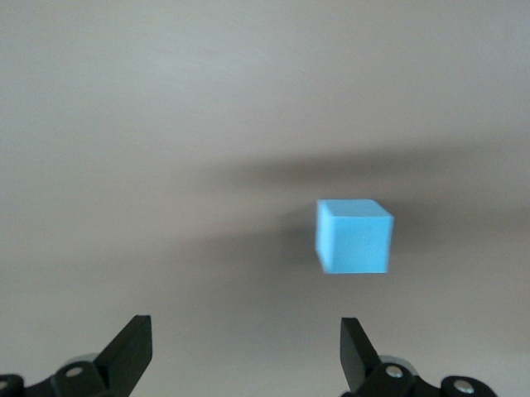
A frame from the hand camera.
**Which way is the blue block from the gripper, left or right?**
Right.

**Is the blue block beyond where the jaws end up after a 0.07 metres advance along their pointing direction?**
Yes.

